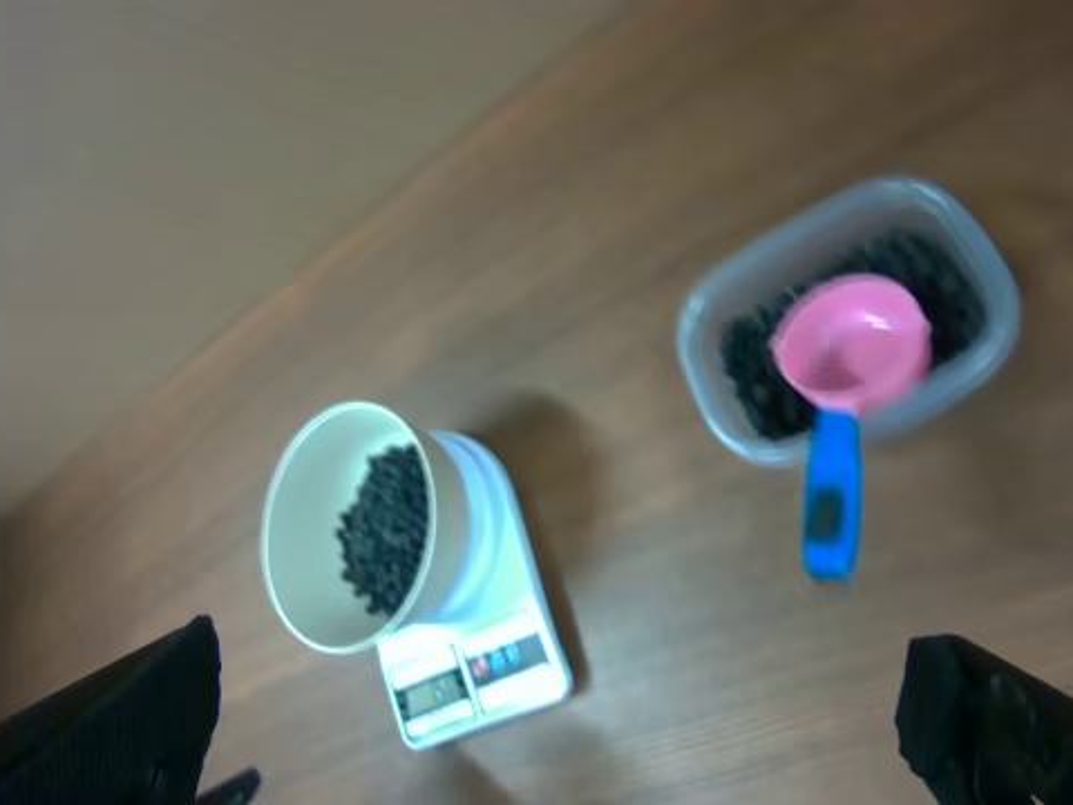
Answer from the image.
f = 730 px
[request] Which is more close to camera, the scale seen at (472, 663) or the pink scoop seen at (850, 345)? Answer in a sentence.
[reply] In this photo, of the scale seen at (472, 663) and the pink scoop seen at (850, 345), the one closer to the camera is the pink scoop.
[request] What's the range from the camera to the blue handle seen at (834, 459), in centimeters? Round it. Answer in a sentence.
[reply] The distance from the camera to the blue handle seen at (834, 459) is 34 cm.
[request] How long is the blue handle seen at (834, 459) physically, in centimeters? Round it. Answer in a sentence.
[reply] The actual length of the blue handle seen at (834, 459) is close to 8 cm.
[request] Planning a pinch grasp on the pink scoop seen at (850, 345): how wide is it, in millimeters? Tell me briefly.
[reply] The pink scoop seen at (850, 345) measures 72 mm across.
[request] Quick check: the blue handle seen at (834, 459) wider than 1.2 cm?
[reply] Yes
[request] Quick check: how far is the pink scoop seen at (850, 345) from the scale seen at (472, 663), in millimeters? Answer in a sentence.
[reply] distance from the pink scoop seen at (850, 345) to the scale seen at (472, 663) is roughly 332 mm
